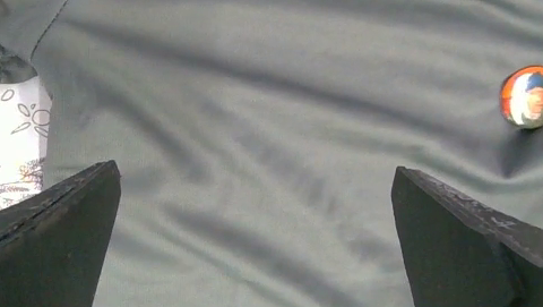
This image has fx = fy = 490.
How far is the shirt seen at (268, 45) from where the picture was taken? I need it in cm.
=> 26.6 centimetres
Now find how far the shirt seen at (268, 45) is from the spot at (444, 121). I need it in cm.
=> 13.4 centimetres
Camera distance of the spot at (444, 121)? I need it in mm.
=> 323 millimetres
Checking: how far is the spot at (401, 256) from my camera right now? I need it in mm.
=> 320 millimetres
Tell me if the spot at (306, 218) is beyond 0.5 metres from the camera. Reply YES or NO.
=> NO
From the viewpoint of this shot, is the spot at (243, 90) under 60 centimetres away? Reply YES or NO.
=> YES
